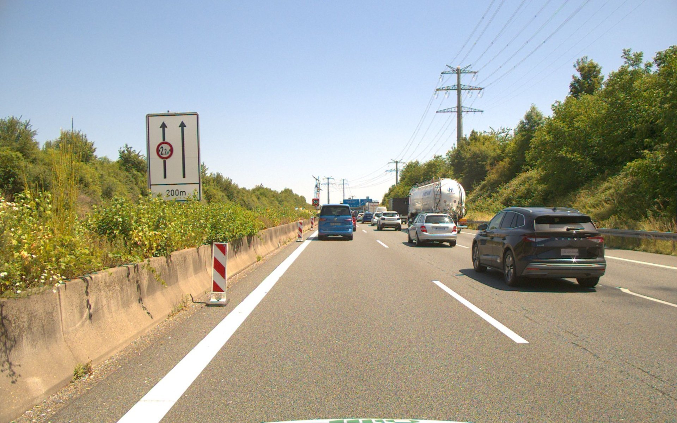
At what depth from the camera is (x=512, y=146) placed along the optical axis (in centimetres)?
7500

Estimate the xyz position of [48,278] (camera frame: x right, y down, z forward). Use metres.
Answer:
(-2.71, 0.62, 5.23)

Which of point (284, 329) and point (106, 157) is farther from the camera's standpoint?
point (106, 157)

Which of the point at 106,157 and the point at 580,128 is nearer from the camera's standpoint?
the point at 580,128

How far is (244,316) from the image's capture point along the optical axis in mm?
8420

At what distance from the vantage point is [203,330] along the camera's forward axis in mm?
7242

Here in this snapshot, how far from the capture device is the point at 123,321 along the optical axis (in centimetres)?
646

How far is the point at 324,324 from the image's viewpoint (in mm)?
7730

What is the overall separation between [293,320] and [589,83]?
5878cm

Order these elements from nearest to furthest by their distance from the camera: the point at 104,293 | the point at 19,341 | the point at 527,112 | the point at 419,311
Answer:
the point at 19,341, the point at 104,293, the point at 419,311, the point at 527,112

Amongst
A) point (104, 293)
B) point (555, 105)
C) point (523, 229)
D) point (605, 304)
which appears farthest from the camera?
point (555, 105)

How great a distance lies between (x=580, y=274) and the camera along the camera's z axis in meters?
11.0

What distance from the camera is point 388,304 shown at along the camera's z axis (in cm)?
940

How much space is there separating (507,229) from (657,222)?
2057 centimetres

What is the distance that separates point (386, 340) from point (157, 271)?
3.08 metres

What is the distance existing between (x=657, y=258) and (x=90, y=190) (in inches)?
2249

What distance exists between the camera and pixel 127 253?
7.69 metres

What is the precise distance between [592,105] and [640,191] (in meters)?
14.6

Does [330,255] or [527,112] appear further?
[527,112]

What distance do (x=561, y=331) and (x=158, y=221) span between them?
5804 millimetres

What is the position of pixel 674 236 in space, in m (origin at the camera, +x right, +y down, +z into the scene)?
(12.81, 1.06, 22.04)

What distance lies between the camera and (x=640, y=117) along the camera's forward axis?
34150 millimetres

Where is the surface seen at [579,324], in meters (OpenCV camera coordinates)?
(3.24, 1.52, 7.83)
